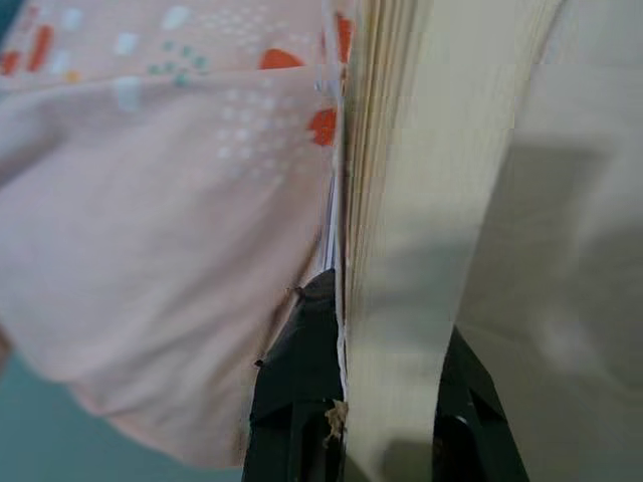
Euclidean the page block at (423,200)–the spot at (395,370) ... 26 mm.
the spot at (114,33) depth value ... 267 mm.
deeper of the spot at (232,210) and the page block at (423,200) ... The spot at (232,210).
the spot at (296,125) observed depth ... 249 mm.
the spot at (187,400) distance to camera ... 267 mm.
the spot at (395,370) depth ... 63 mm.
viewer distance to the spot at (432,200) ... 63 mm.
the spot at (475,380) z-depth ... 71 mm.
